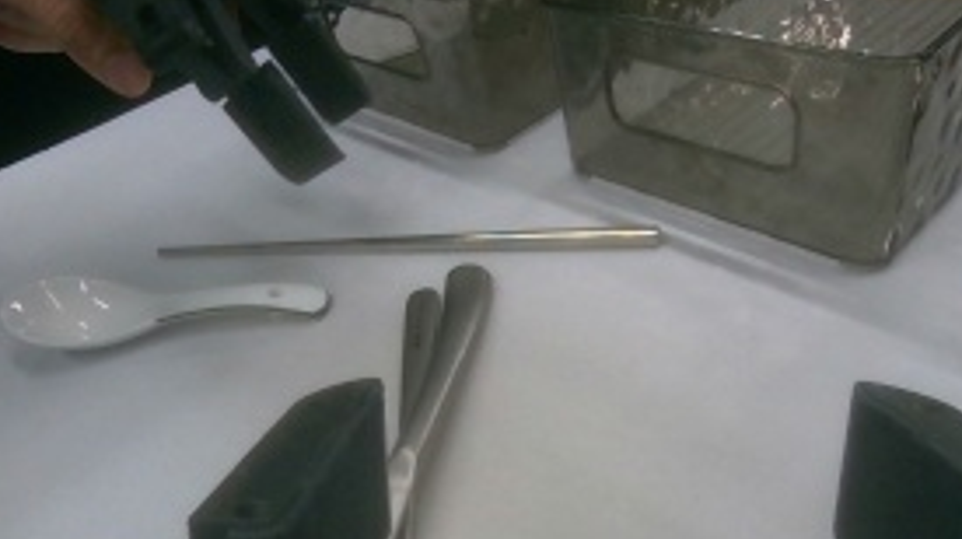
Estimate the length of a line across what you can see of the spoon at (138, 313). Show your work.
Real span ≈ 13.7 cm
Endpoints: (1, 313), (320, 313)
Span in pixels = 320 − 1 = 319 px
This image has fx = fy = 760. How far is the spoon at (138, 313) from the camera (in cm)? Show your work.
Depth = focal length × real span / span in pixels = 760 × 13.7 / 319 = 32.6 cm
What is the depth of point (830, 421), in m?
0.226
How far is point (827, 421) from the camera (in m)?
0.227
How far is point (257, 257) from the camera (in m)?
0.344
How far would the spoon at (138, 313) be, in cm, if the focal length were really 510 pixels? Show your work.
Depth = focal length × real span / span in pixels = 510 × 13.7 / 319 = 21.9 cm
